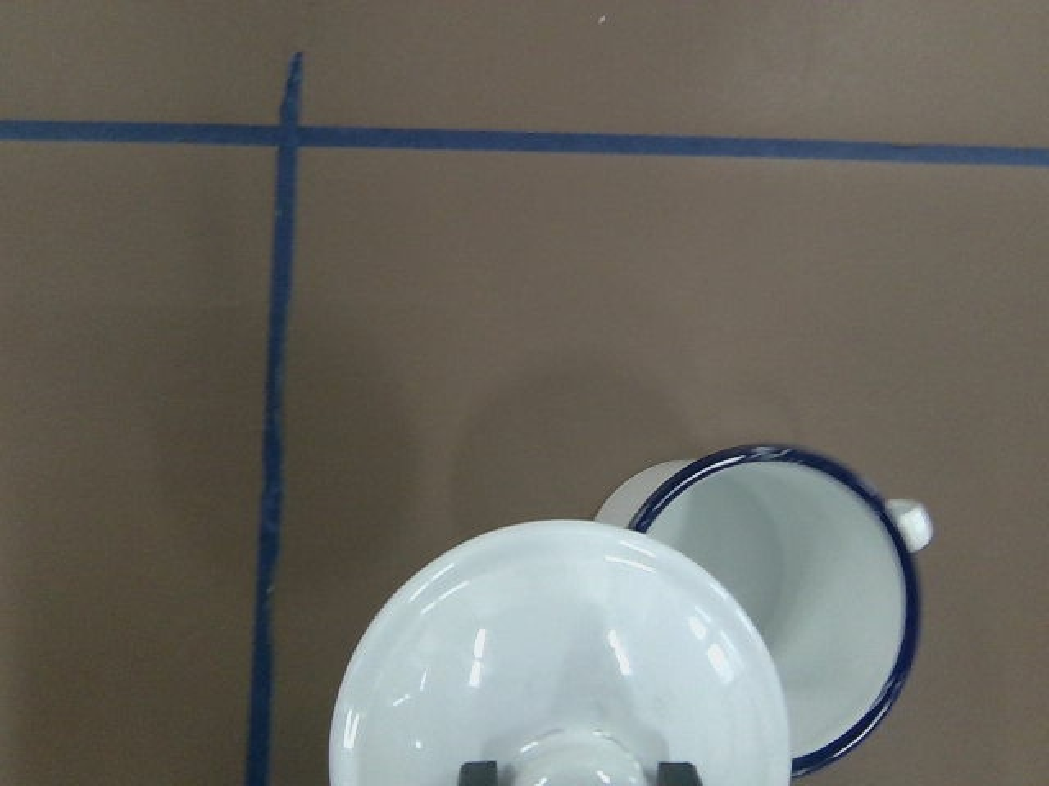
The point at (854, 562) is 80mm above the table.
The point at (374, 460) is 0mm above the table.
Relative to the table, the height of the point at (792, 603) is 41mm.
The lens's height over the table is 356mm.
